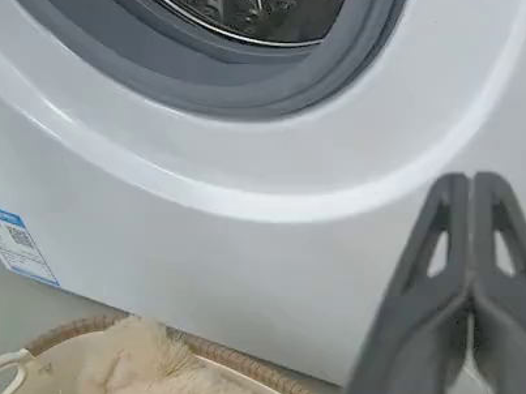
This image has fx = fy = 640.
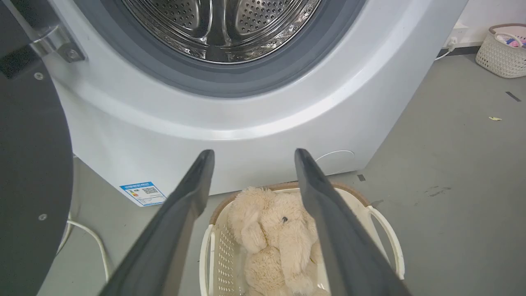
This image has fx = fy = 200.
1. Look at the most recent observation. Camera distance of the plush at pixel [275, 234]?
Approximately 0.342 m
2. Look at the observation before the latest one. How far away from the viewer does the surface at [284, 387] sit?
Approximately 0.505 m
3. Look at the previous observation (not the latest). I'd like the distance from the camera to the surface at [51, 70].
Approximately 0.559 m
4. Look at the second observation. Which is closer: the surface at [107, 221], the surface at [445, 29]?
The surface at [445, 29]
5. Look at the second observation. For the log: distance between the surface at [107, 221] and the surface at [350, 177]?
Approximately 0.679 m
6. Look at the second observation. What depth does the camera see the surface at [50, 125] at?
Approximately 0.212 m
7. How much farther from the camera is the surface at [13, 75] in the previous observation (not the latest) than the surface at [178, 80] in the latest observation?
0.292 m
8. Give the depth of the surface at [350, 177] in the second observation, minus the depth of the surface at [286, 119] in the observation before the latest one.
0.116 m
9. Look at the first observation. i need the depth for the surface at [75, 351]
Approximately 0.590 m
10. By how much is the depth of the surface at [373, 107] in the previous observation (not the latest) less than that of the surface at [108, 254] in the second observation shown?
0.072 m
